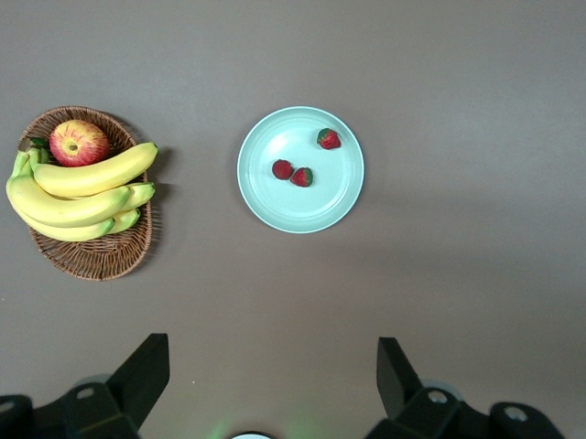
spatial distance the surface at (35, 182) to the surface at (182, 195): 8.1 in
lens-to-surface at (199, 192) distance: 23.2 in
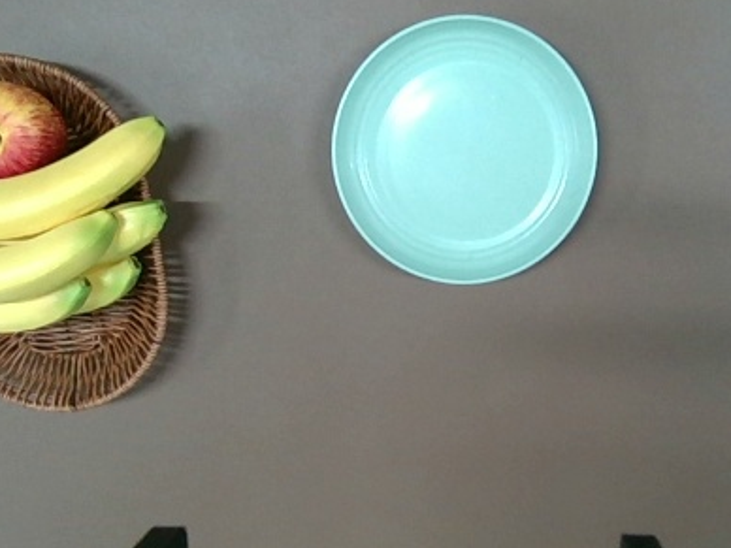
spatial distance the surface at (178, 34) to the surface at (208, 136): 3.1 in
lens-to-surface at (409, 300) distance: 23.5 in
